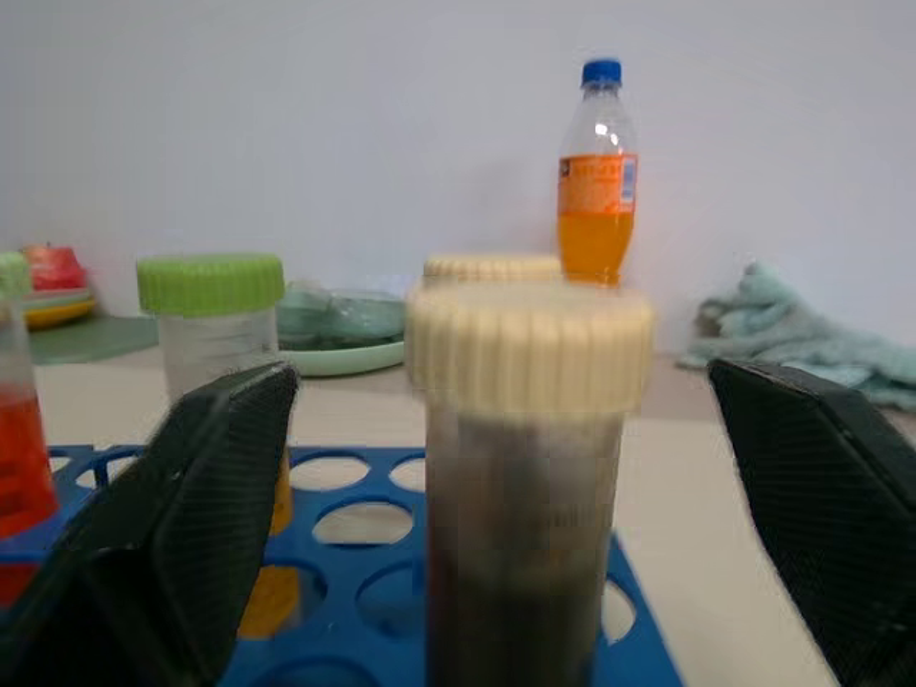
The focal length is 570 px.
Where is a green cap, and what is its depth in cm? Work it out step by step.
Position in the image: (218, 285)
Opposite edges: (139, 289), (282, 281)
Apparent size = √((282 - 139)² + (289 - 281)²) = 143 px
Real size ≈ 3.2 cm
Depth = focal length · real size / apparent size = 570 · 3.2 / 143 = 12.8 cm
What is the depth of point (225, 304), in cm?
13.1
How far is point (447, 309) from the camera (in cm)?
7.2
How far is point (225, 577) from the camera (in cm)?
7.0
